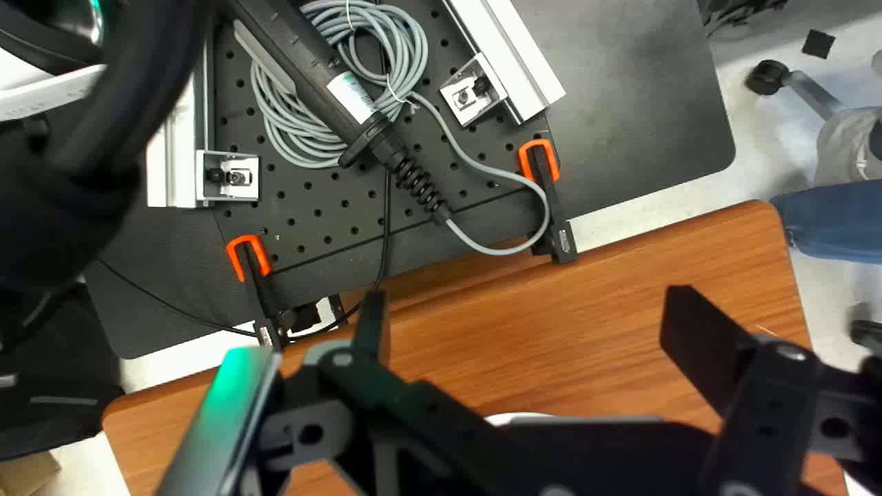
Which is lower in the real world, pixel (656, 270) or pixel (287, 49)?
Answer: pixel (656, 270)
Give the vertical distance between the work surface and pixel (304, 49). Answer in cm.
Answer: 2.4 cm
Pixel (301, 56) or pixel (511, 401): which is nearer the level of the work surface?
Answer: pixel (511, 401)
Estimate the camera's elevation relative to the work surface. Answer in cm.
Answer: 41.1 cm
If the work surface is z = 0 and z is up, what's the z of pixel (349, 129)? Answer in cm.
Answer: 1.6 cm
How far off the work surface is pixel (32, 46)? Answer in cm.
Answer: 2.1 cm
